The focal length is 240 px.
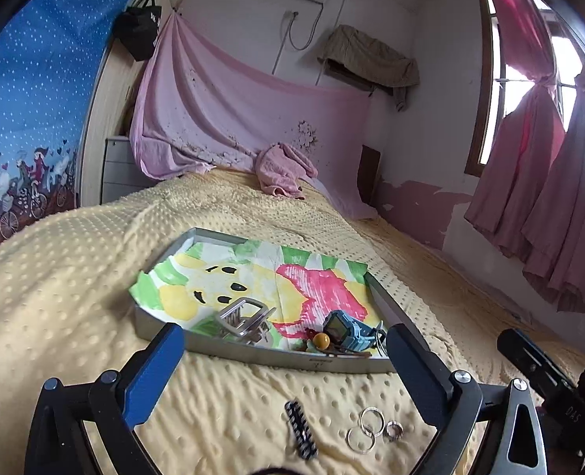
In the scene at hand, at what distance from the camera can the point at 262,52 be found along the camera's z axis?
4.665 ft

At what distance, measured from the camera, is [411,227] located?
1451 mm

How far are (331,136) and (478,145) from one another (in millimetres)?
1051

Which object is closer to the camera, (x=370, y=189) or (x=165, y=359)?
(x=165, y=359)

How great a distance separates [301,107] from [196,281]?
165.5 cm

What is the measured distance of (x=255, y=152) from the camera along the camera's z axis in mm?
1429

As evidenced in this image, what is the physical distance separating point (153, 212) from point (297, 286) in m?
0.33

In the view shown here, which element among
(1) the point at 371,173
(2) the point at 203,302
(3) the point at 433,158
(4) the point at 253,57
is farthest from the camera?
(1) the point at 371,173

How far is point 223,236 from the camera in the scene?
16.24 inches

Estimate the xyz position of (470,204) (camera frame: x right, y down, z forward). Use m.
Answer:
(0.863, -0.179, 0.936)

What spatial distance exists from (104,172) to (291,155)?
1140mm

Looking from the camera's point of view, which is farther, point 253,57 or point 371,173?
point 371,173

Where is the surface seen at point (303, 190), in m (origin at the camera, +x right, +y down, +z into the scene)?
(0.061, -0.252, 1.273)

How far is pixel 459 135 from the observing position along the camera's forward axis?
109.9cm

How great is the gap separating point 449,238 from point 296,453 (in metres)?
1.33

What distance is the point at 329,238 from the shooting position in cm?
69.8

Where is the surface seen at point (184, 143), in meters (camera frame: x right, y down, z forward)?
(-0.589, -0.534, 1.183)

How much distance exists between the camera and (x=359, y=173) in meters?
1.79

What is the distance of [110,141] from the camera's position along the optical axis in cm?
102.0

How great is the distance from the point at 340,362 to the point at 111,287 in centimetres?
26.3

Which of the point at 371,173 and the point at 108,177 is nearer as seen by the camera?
the point at 108,177

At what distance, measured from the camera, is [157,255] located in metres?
0.32

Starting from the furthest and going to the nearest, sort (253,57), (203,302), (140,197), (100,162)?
(253,57) > (100,162) > (140,197) > (203,302)
